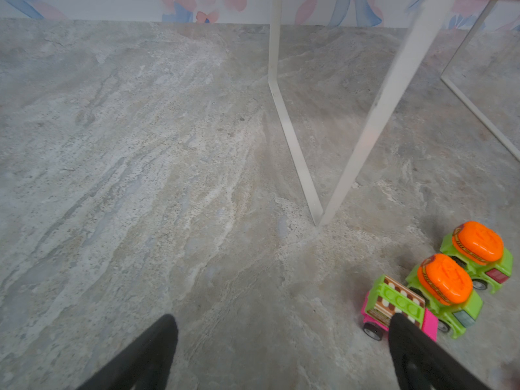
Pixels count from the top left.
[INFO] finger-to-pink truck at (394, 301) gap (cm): 8.4
